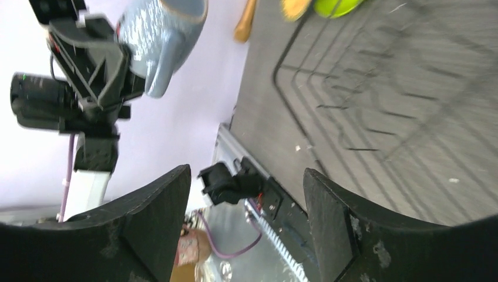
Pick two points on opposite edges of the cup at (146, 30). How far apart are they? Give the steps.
True size: about 6.6 cm
Endpoints: (121, 16), (189, 54)
Apparent size = sqrt((189 - 121)^2 + (54 - 16)^2) = 78 px
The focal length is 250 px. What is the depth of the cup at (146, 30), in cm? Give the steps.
Distance = focal length * true size / apparent size = 250 * 6.6 / 78 = 21.2 cm
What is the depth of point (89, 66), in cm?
27.3
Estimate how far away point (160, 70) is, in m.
0.221
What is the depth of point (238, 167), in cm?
75.0
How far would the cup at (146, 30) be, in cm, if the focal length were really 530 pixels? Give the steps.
Distance = focal length * true size / apparent size = 530 * 6.6 / 78 = 44.8 cm
